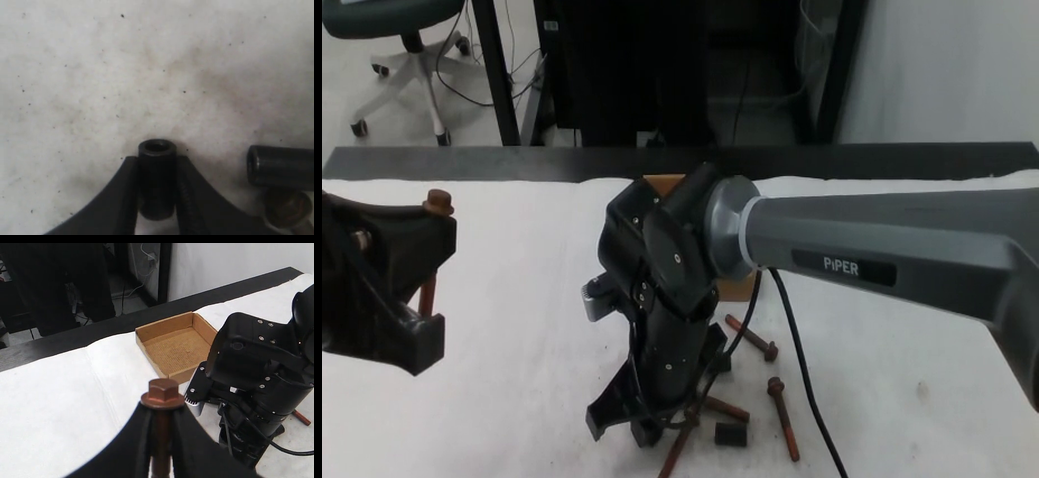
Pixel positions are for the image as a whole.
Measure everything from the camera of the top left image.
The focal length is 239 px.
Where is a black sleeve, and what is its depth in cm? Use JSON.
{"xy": [156, 176], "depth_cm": 10.3}
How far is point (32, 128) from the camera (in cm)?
12.6
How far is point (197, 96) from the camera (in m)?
0.112
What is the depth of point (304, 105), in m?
0.107
